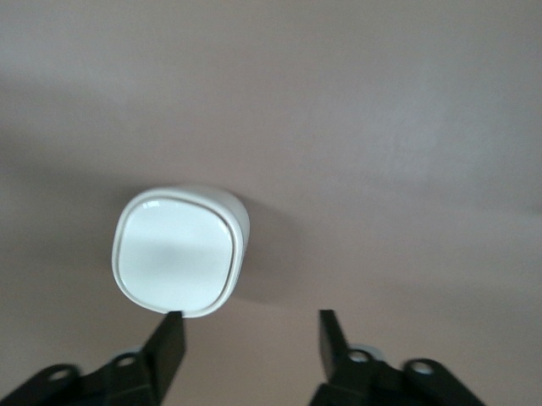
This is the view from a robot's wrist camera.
How far off is the surface at 324,259 from the surface at 479,22?
a. 36 centimetres
b. 51 centimetres
a.
depth from camera for the surface at 324,259
a. 45 centimetres
b. 77 centimetres
a.
For this image, determine the depth of the surface at 375,26.
a. 79 centimetres
b. 21 centimetres
c. 40 centimetres
d. 11 centimetres
c.
Let me know the depth of the surface at 255,313.
a. 25 centimetres
b. 89 centimetres
c. 47 centimetres
c.
Camera-to-surface at 345,204 range?
a. 44 centimetres
b. 63 centimetres
c. 91 centimetres
a.
Camera distance of the surface at 479,22?
a. 65 centimetres
b. 40 centimetres
b.
Please determine how far apart the surface at 375,26 and the surface at 309,172 are.
a. 20 centimetres
b. 36 centimetres
c. 11 centimetres
a.
is the surface at 309,172 closer than 80 centimetres to the camera
a. Yes
b. No
a.
